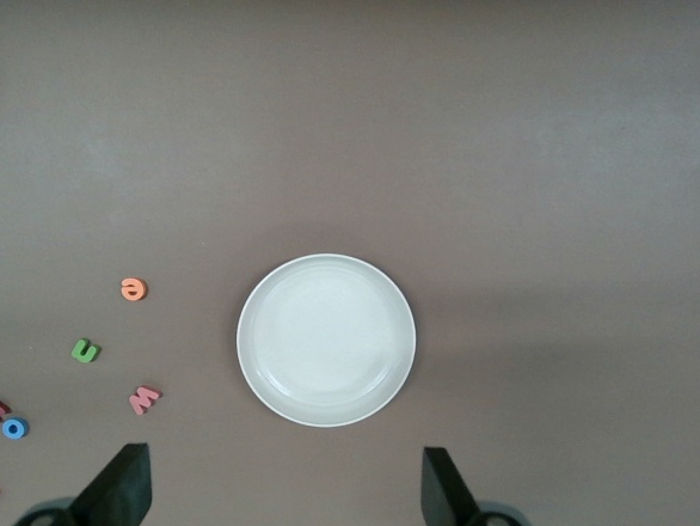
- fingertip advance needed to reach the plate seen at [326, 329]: 364 mm
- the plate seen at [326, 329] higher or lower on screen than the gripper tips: higher
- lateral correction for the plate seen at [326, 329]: right by 21 mm
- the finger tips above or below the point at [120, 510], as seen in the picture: above
